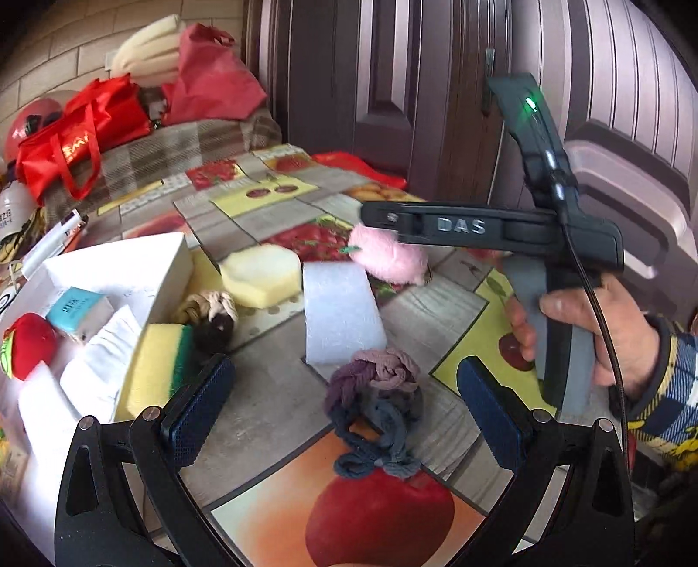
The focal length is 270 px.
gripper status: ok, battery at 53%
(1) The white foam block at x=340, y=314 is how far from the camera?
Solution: About 18.3 cm
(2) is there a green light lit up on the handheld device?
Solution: yes, a small green light is on near its top.
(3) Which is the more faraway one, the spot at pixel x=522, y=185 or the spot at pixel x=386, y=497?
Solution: The spot at pixel x=522, y=185
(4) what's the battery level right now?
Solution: 53%
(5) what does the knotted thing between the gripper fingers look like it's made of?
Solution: it looks like it's made of thick rope or braided fabric cord.
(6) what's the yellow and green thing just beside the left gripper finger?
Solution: a kitchen sponge
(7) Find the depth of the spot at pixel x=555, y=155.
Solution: About 8.9 cm
